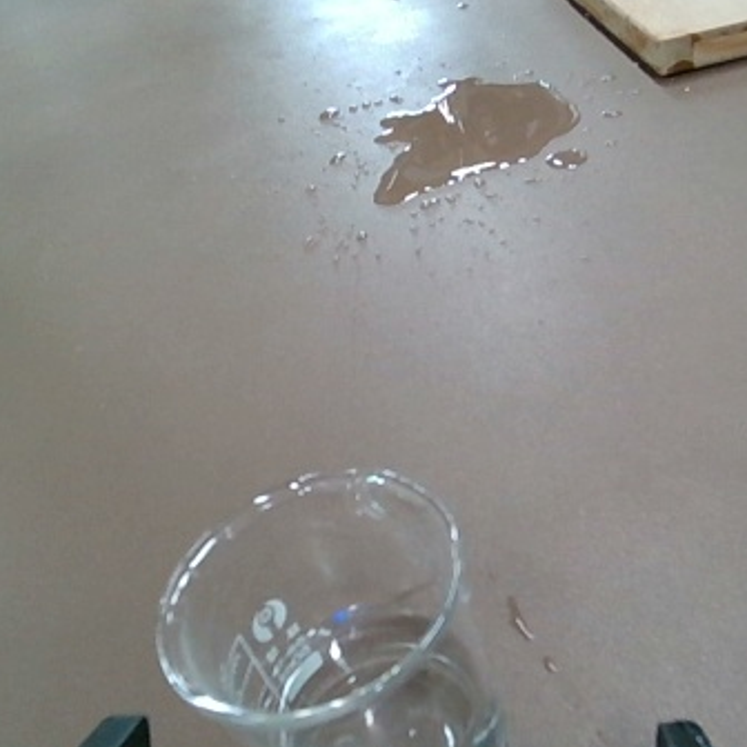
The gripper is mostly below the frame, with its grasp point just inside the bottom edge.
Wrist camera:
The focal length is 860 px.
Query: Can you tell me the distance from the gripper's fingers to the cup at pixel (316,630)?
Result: 4.2 centimetres away.
